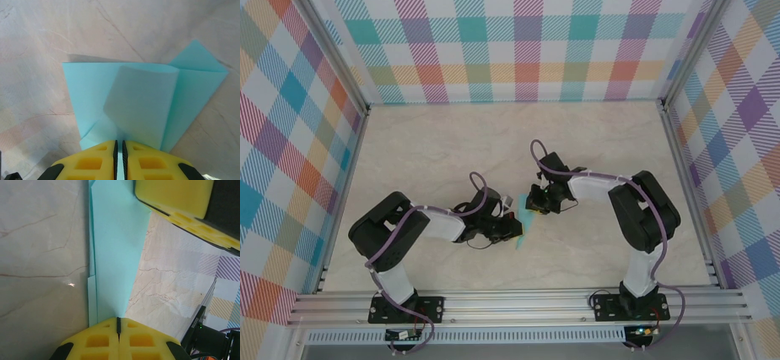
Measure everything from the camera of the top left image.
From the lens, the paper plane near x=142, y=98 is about 7.5cm away.
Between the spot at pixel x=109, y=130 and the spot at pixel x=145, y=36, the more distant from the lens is the spot at pixel x=109, y=130.
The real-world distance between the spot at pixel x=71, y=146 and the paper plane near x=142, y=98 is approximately 8.8cm.
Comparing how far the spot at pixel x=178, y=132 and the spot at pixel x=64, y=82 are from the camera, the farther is the spot at pixel x=64, y=82.
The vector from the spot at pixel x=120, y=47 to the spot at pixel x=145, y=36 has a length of 1.3cm.
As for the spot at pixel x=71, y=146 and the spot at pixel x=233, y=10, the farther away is the spot at pixel x=71, y=146.
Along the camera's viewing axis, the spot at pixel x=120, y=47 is 7.0cm out.
